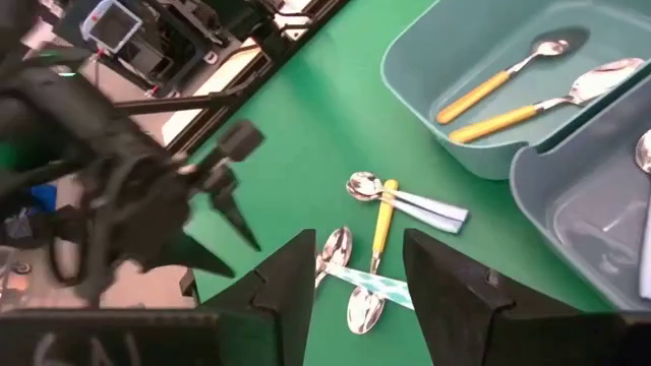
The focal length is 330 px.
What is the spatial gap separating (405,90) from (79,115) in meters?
0.318

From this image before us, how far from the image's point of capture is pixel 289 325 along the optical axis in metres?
0.067

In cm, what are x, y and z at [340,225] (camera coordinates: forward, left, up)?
(45.0, -1.6, -5.2)

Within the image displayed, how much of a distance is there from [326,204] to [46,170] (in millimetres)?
321

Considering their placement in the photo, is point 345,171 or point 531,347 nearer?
point 531,347

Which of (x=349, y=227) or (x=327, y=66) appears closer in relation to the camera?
(x=349, y=227)

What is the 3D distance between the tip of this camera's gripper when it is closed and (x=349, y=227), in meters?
0.334

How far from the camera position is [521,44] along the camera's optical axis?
41.1 centimetres

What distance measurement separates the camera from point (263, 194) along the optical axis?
55.0 centimetres

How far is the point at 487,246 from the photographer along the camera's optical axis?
34.6 cm

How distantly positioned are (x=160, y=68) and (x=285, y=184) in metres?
2.528

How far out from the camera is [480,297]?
0.062m

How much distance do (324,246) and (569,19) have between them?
412 millimetres

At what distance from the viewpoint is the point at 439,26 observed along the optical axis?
14.73 inches

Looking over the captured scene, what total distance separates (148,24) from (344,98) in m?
2.444

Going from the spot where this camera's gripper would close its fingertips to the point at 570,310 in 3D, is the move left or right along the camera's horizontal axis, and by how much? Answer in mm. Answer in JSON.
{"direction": "right", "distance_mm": 33}

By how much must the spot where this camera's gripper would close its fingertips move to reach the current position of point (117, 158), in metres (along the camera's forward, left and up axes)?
(0.110, 0.152, 0.038)

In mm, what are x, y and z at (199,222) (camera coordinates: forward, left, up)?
(608, 238, -66)

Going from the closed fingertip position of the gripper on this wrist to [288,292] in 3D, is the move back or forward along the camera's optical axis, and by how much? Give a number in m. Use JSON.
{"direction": "back", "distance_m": 0.044}

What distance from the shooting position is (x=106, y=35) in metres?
2.115

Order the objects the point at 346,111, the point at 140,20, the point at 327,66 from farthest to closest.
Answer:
1. the point at 140,20
2. the point at 327,66
3. the point at 346,111

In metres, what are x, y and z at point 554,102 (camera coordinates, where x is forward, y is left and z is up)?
(0.360, -0.249, 0.093)

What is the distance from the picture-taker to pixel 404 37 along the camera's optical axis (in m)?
0.365

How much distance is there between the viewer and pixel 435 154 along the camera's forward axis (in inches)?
16.47

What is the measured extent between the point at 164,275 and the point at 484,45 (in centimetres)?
64.0

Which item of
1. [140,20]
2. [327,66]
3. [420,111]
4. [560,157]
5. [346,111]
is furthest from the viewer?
[140,20]

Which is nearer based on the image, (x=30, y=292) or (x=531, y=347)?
(x=531, y=347)
